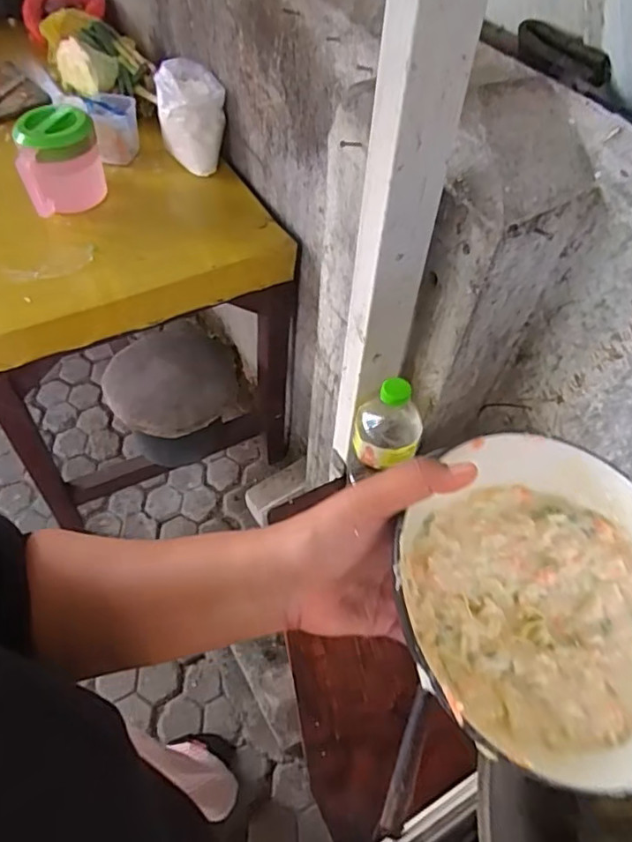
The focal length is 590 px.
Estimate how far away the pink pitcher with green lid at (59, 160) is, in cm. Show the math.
Edge pixels: (45, 105), (71, 214)
Physical span ≈ 20.5 cm
Span in pixels = √((71 - 45)² + (214 - 105)²) = 112 px
Distance = focal length × physical span / span in pixels = 590 × 20.5 / 112 = 108.0 cm
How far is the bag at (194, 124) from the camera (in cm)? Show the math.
Edge pixels: (191, 60), (191, 173)
Physical span ≈ 23.5 cm
Span in pixels = 173 - 60 = 113 px
Distance = focal length × physical span / span in pixels = 590 × 23.5 / 113 = 122.7 cm
